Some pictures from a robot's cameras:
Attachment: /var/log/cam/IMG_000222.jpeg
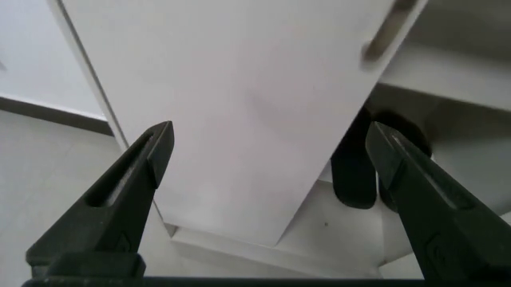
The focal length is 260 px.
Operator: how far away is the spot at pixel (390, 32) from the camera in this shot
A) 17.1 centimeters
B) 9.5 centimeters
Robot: A)
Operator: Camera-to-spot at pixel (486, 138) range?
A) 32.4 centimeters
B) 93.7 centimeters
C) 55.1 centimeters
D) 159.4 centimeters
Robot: A)
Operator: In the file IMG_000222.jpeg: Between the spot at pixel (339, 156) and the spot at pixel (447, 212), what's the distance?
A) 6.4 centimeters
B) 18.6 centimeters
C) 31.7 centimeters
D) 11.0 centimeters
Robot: C)
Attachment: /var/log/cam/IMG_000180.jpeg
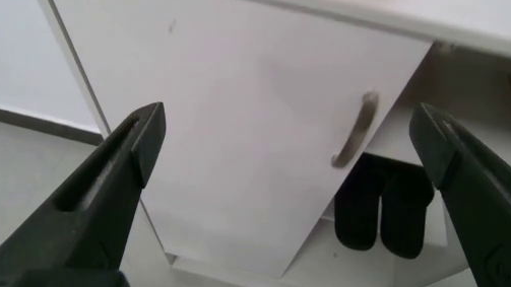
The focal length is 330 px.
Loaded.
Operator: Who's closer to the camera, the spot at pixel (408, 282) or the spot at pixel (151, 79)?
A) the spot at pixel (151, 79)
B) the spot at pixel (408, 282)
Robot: A)
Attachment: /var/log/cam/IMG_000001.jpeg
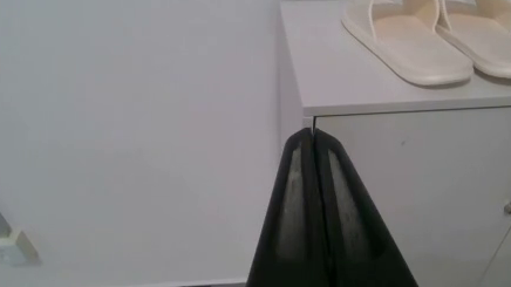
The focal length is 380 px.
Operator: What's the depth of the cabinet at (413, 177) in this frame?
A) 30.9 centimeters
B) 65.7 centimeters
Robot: A)
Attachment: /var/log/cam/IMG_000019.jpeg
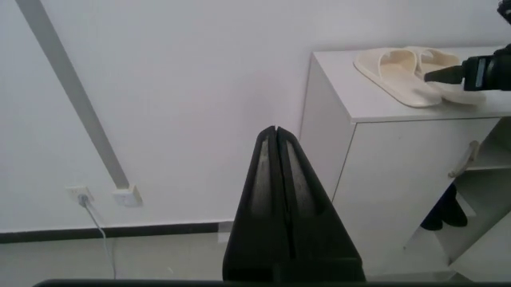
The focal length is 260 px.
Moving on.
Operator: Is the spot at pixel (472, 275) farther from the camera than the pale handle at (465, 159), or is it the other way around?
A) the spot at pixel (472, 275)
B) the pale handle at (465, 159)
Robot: A)
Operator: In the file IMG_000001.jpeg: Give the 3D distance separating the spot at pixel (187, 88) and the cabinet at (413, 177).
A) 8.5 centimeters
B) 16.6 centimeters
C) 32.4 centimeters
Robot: C)
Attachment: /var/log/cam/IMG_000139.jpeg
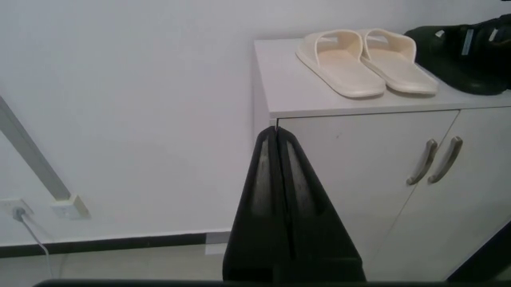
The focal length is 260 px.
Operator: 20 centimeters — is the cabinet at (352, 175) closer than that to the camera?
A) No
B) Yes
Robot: A)
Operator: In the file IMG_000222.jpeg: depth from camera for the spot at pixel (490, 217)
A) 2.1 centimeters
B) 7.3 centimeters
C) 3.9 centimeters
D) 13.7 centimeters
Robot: B)
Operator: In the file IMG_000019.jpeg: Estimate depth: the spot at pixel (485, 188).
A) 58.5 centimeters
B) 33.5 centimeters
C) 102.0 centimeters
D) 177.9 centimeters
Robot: A)
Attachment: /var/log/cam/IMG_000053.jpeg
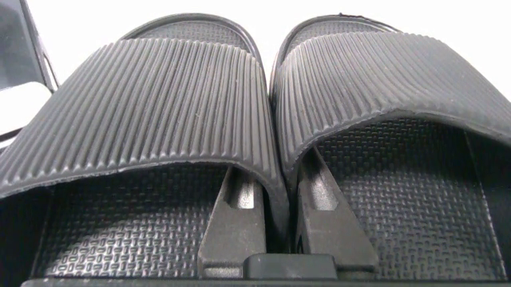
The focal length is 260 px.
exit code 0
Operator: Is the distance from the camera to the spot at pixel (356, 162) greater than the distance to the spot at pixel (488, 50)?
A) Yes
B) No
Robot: B)
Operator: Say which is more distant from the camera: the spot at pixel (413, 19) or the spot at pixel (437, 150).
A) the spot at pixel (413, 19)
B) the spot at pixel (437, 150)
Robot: A)
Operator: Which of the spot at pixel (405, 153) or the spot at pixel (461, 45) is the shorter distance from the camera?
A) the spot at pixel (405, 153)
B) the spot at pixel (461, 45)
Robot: A)
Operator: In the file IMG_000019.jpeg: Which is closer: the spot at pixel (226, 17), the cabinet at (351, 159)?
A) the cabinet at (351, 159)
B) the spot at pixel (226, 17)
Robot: A)
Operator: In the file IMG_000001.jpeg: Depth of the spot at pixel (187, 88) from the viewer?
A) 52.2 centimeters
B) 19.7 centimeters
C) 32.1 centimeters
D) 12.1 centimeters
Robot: A)
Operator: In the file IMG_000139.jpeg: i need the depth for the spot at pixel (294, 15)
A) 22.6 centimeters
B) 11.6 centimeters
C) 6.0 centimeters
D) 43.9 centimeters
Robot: D)
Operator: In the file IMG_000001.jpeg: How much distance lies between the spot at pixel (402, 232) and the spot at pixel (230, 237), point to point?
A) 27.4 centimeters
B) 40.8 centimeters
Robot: B)
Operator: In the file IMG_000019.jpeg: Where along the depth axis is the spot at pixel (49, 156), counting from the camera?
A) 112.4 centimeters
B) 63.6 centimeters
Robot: B)
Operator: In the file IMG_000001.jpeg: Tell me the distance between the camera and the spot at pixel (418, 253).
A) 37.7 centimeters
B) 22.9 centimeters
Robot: A)
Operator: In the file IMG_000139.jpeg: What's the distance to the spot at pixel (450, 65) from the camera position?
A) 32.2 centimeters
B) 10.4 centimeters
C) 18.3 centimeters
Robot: A)
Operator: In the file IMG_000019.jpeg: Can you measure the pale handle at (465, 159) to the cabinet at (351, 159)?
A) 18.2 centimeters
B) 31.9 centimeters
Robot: A)
